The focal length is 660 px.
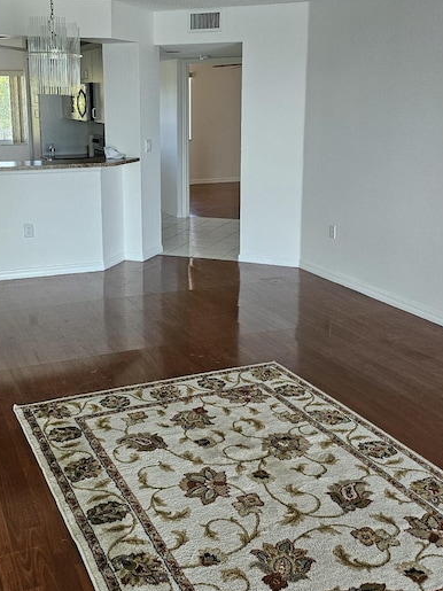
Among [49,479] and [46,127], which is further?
[46,127]

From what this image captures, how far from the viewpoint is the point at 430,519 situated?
250 centimetres

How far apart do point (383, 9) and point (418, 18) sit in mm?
390

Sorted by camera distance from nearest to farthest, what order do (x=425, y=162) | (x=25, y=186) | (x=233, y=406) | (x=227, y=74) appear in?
1. (x=233, y=406)
2. (x=425, y=162)
3. (x=25, y=186)
4. (x=227, y=74)

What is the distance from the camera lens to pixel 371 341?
4335 mm

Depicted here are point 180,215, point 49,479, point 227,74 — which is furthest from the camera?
point 227,74

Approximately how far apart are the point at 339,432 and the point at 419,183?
231 cm

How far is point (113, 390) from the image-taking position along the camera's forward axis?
3466mm

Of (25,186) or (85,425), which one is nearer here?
(85,425)

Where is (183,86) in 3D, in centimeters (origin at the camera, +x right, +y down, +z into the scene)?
(-49, -266, 819)

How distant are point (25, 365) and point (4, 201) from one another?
2.20 metres

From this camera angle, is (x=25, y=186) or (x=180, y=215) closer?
(x=25, y=186)

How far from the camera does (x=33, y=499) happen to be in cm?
252

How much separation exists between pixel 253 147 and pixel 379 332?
242cm

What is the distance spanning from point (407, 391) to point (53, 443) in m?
1.86

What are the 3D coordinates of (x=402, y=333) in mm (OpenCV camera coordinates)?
(1188, 243, 4493)

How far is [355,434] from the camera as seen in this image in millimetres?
3103

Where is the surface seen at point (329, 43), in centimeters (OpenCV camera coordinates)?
(90, -211, 545)

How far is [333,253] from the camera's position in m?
5.79

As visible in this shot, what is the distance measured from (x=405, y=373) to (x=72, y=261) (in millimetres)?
3204

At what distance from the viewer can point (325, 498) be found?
260 cm

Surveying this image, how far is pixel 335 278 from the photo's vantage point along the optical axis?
227 inches

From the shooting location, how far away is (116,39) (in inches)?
218
